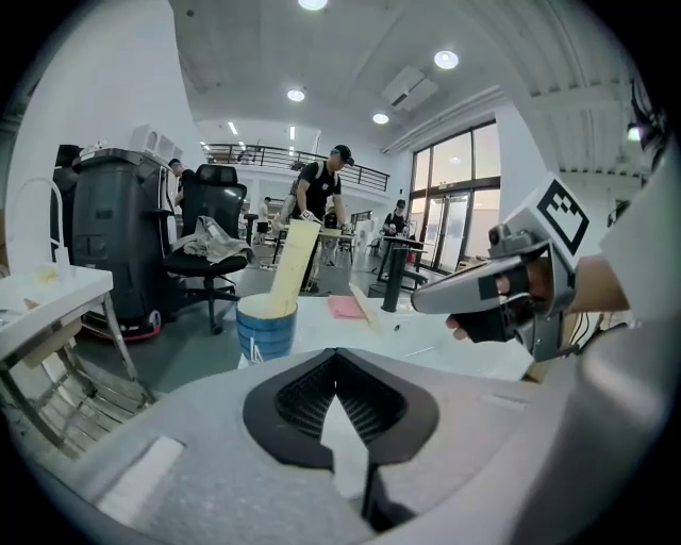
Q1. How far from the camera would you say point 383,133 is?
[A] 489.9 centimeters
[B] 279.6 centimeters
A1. [A]

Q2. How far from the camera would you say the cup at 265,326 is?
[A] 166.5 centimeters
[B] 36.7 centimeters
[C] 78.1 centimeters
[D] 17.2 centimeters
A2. [D]

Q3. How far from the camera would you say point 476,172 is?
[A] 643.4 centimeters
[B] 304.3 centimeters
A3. [B]

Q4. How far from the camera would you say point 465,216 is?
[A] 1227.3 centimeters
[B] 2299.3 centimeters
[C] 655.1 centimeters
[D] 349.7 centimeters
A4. [D]

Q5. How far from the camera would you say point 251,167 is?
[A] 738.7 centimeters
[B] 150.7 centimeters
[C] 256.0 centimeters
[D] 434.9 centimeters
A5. [D]

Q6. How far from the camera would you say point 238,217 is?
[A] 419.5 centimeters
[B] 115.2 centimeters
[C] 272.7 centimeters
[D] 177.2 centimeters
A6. [B]

